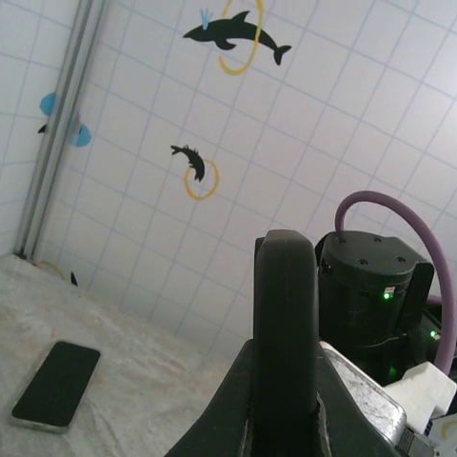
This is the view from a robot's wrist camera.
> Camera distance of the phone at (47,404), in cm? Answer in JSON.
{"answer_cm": 47.9}
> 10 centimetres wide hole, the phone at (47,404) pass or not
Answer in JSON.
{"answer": true}
